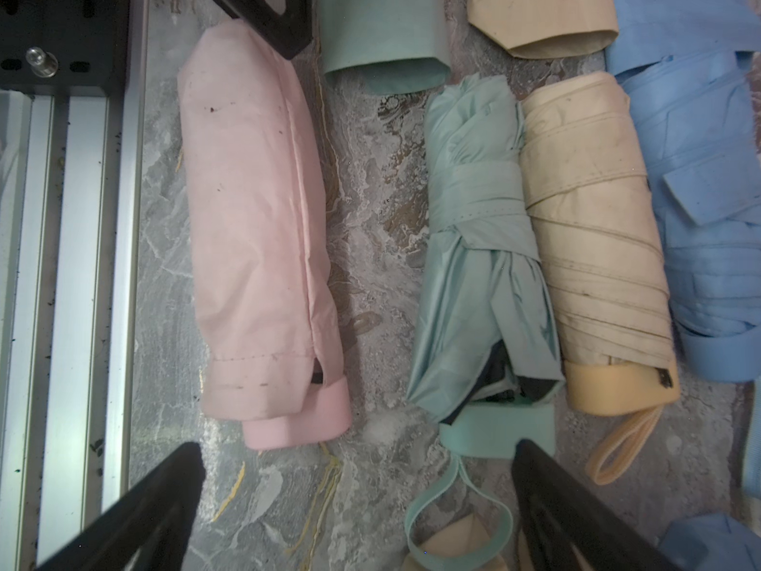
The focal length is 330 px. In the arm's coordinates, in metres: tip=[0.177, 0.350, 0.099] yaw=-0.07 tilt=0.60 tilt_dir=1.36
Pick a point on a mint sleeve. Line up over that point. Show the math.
Mint sleeve: pixel (381, 41)
Where the gripper would land: (341, 408)
Offset right in the image ≈ 0.016 m
Offset up in the image ≈ 0.169 m
Image right, in the arm's axes = (cos(yaw), sin(yaw)) = (cos(-0.07), sin(-0.07)) = (0.998, -0.070)
Image up, in the arm's axes = (-sin(yaw), cos(yaw)) = (0.070, 0.998)
Move = offset right × image right + offset up × image up = 0.016 × (0.998, -0.070) + 0.169 × (0.070, 0.998) = (0.028, 0.168) m
Target = tip + move = (0.177, 0.350) + (0.028, 0.168) = (0.205, 0.518) m
Length of the move = √(0.028² + 0.168²) = 0.170 m
Lined up to begin with (within 0.02 m)? 0.170 ≥ 0.02, so no
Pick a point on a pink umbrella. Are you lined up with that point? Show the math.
Pink umbrella: pixel (305, 417)
Where the gripper would land: (341, 408)
Offset right in the image ≈ -0.016 m
Offset up in the image ≈ -0.002 m
Image right, in the arm's axes = (cos(yaw), sin(yaw)) = (cos(-0.07), sin(-0.07)) = (0.998, -0.070)
Image up, in the arm's axes = (-sin(yaw), cos(yaw)) = (0.070, 0.998)
Move = offset right × image right + offset up × image up = -0.016 × (0.998, -0.070) + (-0.002) × (0.070, 0.998) = (-0.016, -0.001) m
Target = tip + move = (0.177, 0.350) + (-0.016, -0.001) = (0.161, 0.349) m
Length of the move = √((-0.016)² + (-0.001)²) = 0.016 m
Lined up (within 0.02 m)? 0.016 < 0.02, so yes
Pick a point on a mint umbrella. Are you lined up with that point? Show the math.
Mint umbrella: pixel (480, 272)
Where the gripper would land: (341, 408)
Offset right in the image ≈ 0.060 m
Offset up in the image ≈ 0.059 m
Image right, in the arm's axes = (cos(yaw), sin(yaw)) = (cos(-0.07), sin(-0.07)) = (0.998, -0.070)
Image up, in the arm's axes = (-sin(yaw), cos(yaw)) = (0.070, 0.998)
Move = offset right × image right + offset up × image up = 0.060 × (0.998, -0.070) + 0.059 × (0.070, 0.998) = (0.064, 0.055) m
Target = tip + move = (0.177, 0.350) + (0.064, 0.055) = (0.241, 0.405) m
Length of the move = √(0.064² + 0.055²) = 0.084 m
Lined up (within 0.02 m)? 0.084 ≥ 0.02, so no
